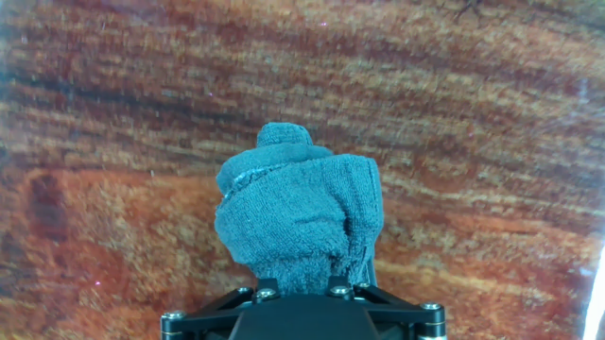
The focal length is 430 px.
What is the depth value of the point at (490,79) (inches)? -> 13.0 in.
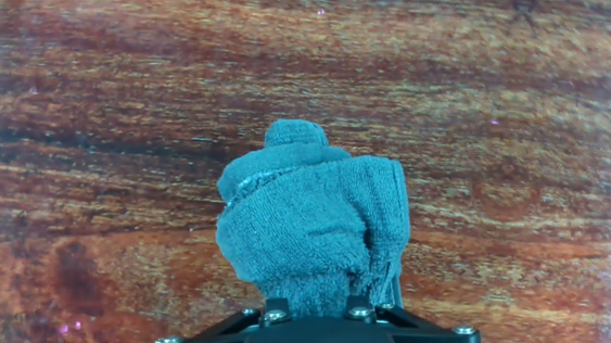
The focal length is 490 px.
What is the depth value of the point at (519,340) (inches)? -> 13.2 in.
